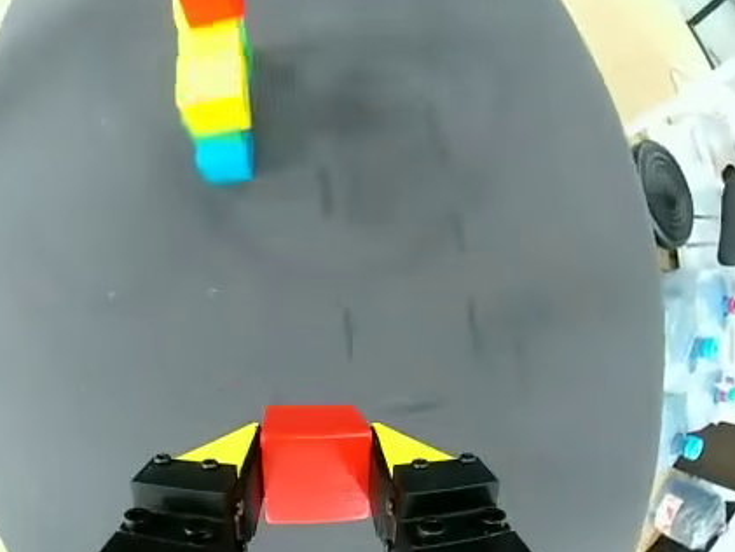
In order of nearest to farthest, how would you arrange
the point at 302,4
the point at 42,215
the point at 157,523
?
the point at 157,523 < the point at 42,215 < the point at 302,4

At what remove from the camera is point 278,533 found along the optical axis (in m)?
0.206

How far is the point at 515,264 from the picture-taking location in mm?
245

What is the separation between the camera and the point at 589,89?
0.902 feet

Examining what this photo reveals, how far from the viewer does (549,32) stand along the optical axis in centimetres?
27.7

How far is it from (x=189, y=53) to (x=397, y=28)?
18.4 cm

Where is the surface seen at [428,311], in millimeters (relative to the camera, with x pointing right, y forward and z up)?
(39, 234, -23)

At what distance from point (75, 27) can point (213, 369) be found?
37.3 cm

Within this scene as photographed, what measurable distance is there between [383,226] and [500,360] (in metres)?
0.120

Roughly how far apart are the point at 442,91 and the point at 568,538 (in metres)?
0.394

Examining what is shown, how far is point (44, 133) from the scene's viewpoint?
0.208 m

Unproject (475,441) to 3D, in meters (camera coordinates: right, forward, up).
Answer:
(0.077, 0.230, -0.113)

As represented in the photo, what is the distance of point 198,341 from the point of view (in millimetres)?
213

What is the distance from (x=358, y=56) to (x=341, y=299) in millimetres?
184

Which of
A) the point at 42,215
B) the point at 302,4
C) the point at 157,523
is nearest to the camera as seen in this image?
the point at 157,523

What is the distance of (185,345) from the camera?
0.696ft

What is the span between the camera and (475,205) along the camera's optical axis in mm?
246

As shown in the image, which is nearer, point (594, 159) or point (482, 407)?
point (482, 407)

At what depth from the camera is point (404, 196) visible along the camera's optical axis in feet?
0.785

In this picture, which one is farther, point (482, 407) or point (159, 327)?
point (482, 407)

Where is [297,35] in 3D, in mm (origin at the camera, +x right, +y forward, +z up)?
(-50, 243, 191)

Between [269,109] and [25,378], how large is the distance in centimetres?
28.6

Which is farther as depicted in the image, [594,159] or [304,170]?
[594,159]
